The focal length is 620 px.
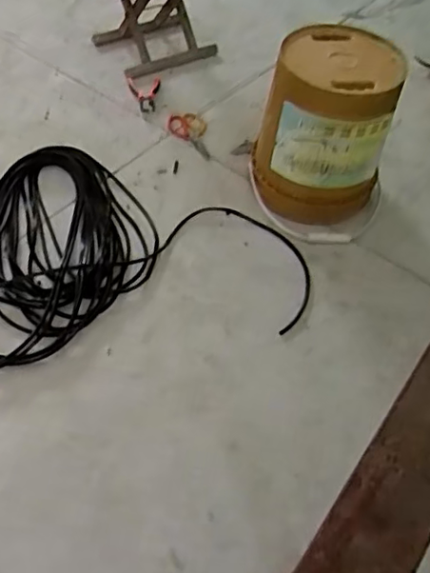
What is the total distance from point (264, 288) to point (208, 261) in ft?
0.444

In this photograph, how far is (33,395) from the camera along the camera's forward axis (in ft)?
3.859

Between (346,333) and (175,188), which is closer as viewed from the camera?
(346,333)

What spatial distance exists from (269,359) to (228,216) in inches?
14.48

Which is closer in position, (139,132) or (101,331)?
(101,331)

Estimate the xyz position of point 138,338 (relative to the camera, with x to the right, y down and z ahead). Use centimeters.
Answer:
(-15.7, 10.6, 126.0)

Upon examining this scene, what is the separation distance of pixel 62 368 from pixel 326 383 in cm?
53.0

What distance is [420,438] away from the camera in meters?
0.364

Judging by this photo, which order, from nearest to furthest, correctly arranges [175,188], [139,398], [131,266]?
1. [139,398]
2. [131,266]
3. [175,188]

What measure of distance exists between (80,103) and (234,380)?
3.016ft

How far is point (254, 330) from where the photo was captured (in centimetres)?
128.3

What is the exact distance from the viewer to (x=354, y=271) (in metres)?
1.371

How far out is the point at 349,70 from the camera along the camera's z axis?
1.277 metres

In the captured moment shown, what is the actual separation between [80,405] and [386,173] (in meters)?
0.996

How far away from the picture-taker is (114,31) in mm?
1791

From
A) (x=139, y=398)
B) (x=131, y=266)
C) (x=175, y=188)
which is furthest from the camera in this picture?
(x=175, y=188)

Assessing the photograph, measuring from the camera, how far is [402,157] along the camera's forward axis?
5.433ft

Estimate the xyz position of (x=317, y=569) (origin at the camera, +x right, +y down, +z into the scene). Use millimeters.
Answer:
(51, 141, 313)

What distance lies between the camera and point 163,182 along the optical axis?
149.4 centimetres

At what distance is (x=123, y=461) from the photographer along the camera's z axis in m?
1.076

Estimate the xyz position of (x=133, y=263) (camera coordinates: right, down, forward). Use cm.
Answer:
(-17.5, -5.0, 132.5)

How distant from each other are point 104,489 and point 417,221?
93.7 cm

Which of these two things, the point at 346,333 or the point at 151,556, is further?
the point at 346,333
